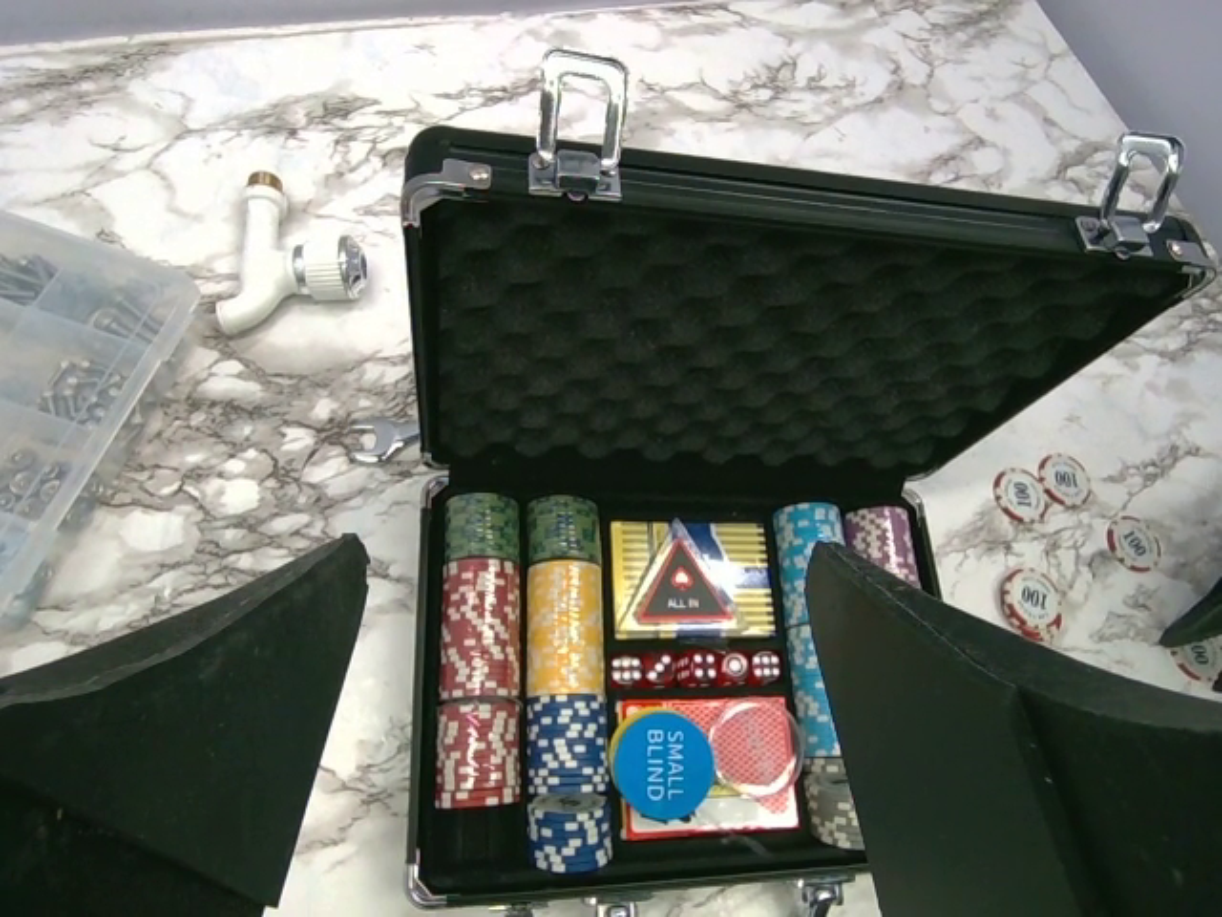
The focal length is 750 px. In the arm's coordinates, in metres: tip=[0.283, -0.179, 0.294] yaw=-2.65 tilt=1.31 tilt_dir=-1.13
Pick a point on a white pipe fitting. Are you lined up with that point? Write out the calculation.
White pipe fitting: pixel (289, 272)
Going straight down, the gripper lands at: (506, 707)
Offset right in the image ~ -0.143 m
Offset up in the image ~ 0.247 m
Image right, in the arm's axes = (cos(yaw), sin(yaw)) = (cos(-2.65), sin(-2.65)) = (-0.882, -0.472)
Image up, in the arm's axes = (-sin(yaw), cos(yaw)) = (0.472, -0.882)
Move = offset right * image right + offset up * image up = -0.143 * (-0.882, -0.472) + 0.247 * (0.472, -0.882) = (0.243, -0.150) m
New position = tip + move = (0.283, -0.179) + (0.243, -0.150) = (0.526, -0.329) m
Distance to move = sqrt(0.243**2 + (-0.150)**2) = 0.286 m
Lined up (within 0.02 m)? 0.286 >= 0.02, so no
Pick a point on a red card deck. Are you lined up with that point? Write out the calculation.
Red card deck: pixel (755, 765)
Going straight down, the gripper lands at: (506, 707)
Offset right in the image ~ 0.130 m
Offset up in the image ~ -0.023 m
Image right, in the arm's axes = (cos(yaw), sin(yaw)) = (cos(-2.65), sin(-2.65)) = (-0.882, -0.472)
Image up, in the arm's axes = (-sin(yaw), cos(yaw)) = (0.472, -0.882)
Move = offset right * image right + offset up * image up = 0.130 * (-0.882, -0.472) + (-0.023) * (0.472, -0.882) = (-0.126, -0.041) m
New position = tip + move = (0.283, -0.179) + (-0.126, -0.041) = (0.157, -0.220) m
Distance to move = sqrt((-0.126)**2 + (-0.041)**2) = 0.133 m
Lined up (within 0.02 m)? 0.133 >= 0.02, so no
